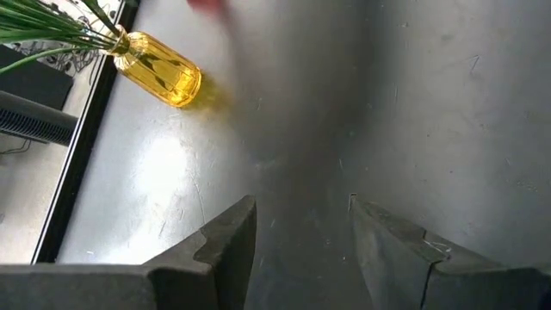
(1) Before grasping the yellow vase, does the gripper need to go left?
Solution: Yes.
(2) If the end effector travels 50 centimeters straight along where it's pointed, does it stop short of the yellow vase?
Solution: No.
